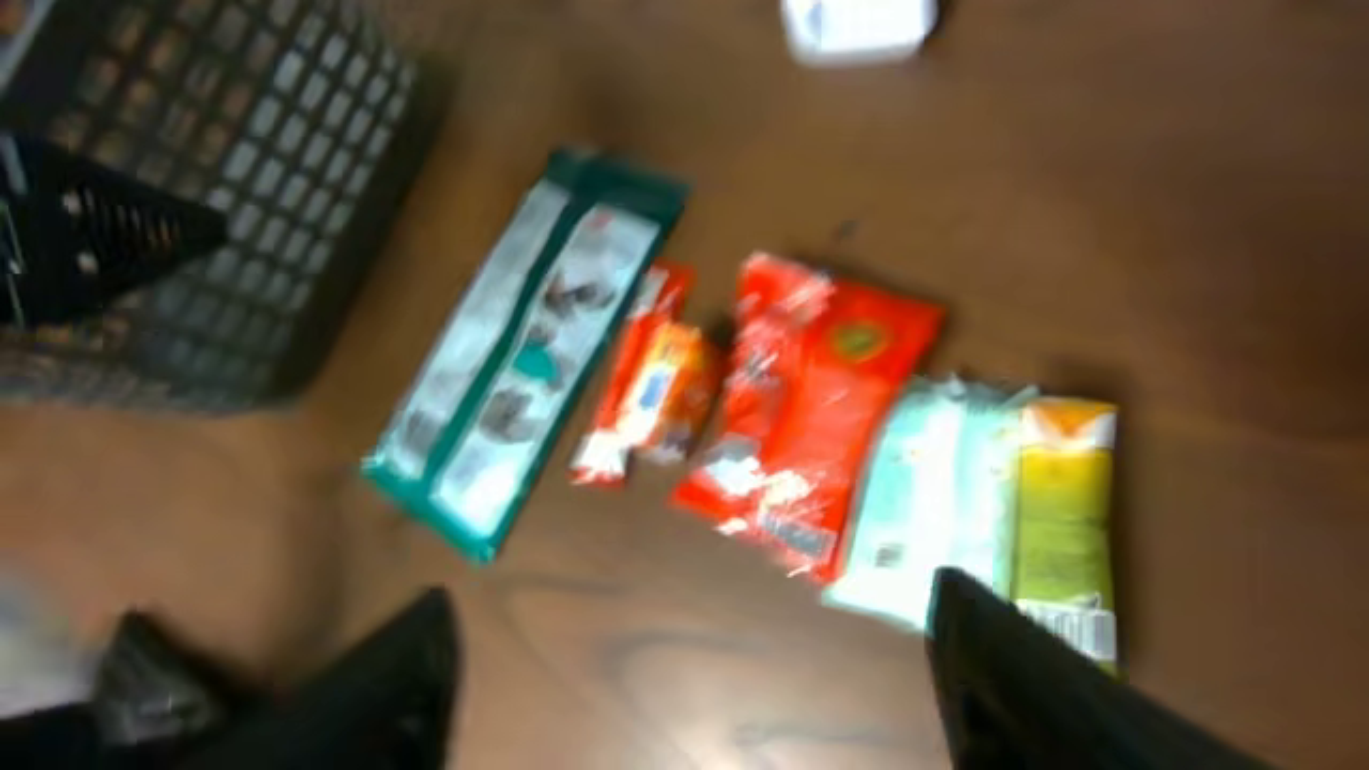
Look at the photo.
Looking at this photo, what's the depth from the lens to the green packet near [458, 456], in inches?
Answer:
Looks like 19.5 in.
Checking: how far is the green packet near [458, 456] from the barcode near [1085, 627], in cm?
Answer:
They're about 39.0 cm apart.
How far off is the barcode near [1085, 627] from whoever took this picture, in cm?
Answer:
About 28.2 cm.
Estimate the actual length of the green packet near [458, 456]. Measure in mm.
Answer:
Roughly 298 mm at its longest.
